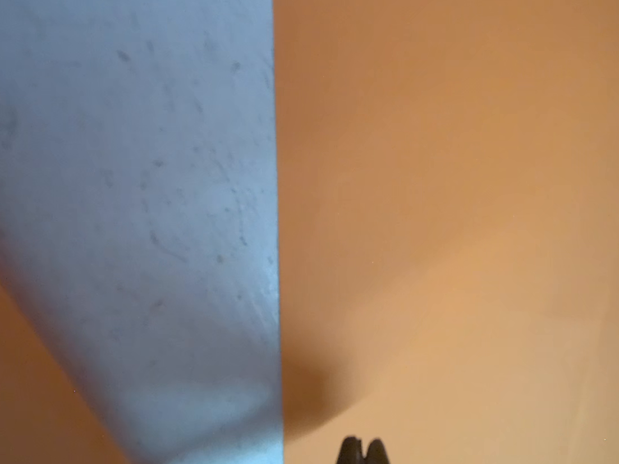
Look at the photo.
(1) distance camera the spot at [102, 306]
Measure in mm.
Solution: 77 mm
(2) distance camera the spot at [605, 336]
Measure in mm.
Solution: 105 mm
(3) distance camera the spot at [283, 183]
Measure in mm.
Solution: 80 mm
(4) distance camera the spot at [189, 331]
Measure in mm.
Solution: 84 mm
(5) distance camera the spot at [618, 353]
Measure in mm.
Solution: 108 mm
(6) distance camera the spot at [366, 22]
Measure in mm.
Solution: 72 mm
